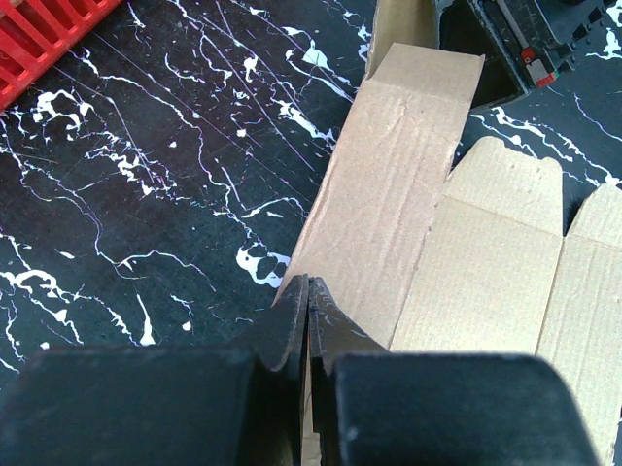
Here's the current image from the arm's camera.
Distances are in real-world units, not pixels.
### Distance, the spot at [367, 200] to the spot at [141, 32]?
About 24.5cm.

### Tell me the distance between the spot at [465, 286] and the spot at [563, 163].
About 11.5cm.

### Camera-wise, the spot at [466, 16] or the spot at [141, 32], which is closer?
The spot at [466, 16].

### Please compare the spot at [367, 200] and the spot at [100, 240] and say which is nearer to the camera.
The spot at [367, 200].

